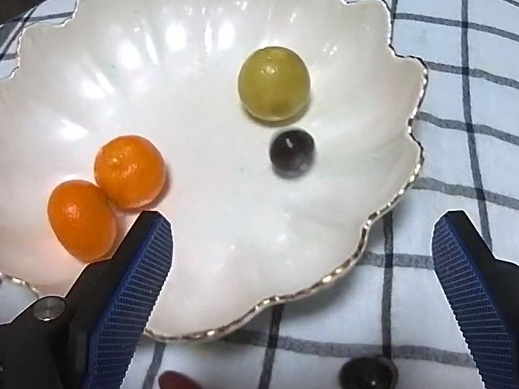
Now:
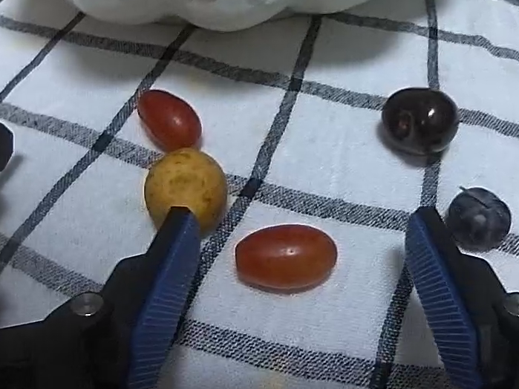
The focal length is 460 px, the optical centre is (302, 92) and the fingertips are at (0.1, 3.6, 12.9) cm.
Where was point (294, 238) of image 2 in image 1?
out of view
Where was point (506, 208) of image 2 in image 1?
out of view
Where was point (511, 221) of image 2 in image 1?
out of view
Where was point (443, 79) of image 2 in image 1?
[395, 316]
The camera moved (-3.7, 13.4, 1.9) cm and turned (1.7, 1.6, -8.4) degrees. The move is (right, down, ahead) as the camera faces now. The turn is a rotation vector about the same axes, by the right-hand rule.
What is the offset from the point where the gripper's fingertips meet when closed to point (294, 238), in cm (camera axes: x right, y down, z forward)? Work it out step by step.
Match in image 1: out of view, so can't triangulate
Depth by eye ≈ 12.5 cm
Right of the camera = (x - centre x) × depth / focal length = (294 - 302) × 12.5 / 460 = -0.2 cm
Down from the camera = (y - centre y) × depth / focal length = (238 - 92) × 12.5 / 460 = 4.0 cm
Offset = (right, down, depth) - fingertips = (-0.2, 4.0, 12.5) - (0.1, 3.6, 12.9) = (-0.3, 0.4, -0.4) cm
Would closing now pinch that exact spot? yes
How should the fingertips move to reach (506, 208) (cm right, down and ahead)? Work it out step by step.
Match in image 1: out of view, so can't triangulate
Depth by eye ≈ 13.6 cm
Right of the camera ≈ 6.6 cm
Down from the camera ≈ 3.8 cm
Offset = (right, down, depth) - fingertips = (6.6, 3.8, 13.6) - (0.1, 3.6, 12.9) = (6.5, 0.2, 0.7) cm
Would closing now pinch that exact spot? no
